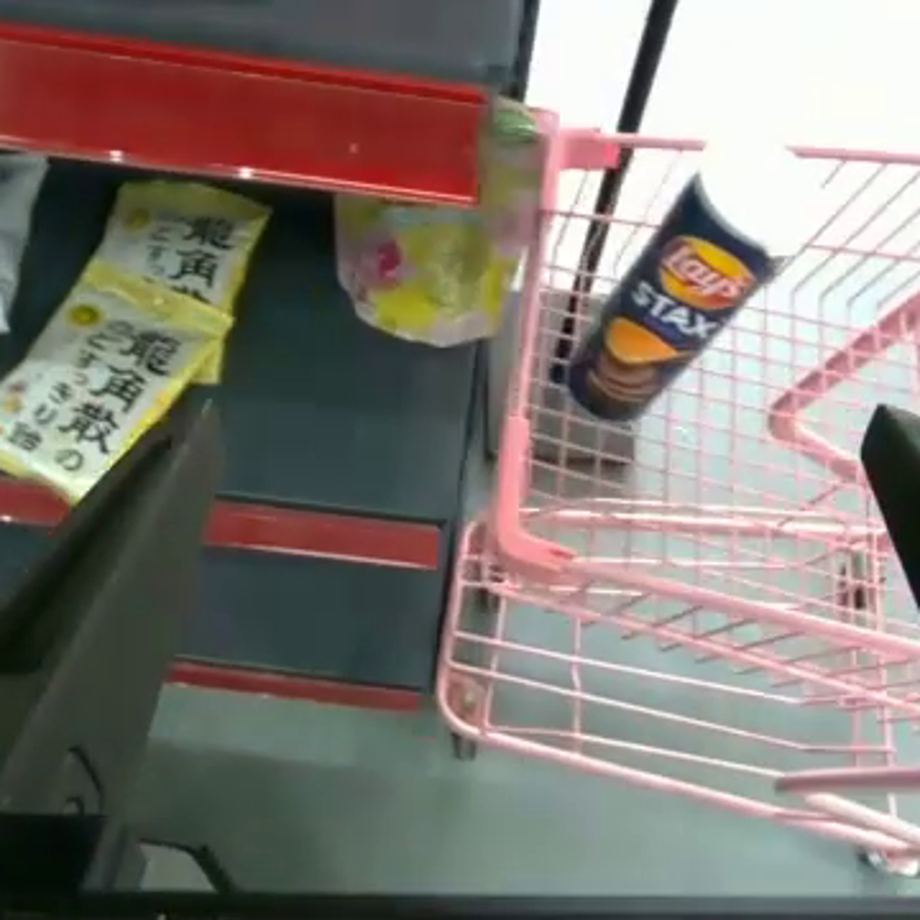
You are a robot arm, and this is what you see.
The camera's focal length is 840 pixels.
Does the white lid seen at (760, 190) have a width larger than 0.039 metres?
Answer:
yes
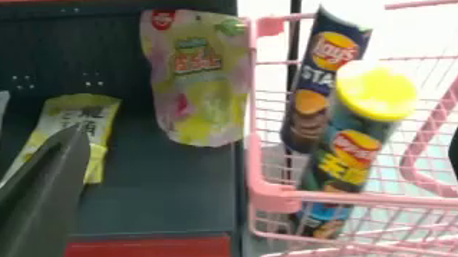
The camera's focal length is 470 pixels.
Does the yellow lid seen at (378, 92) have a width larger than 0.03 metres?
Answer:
yes
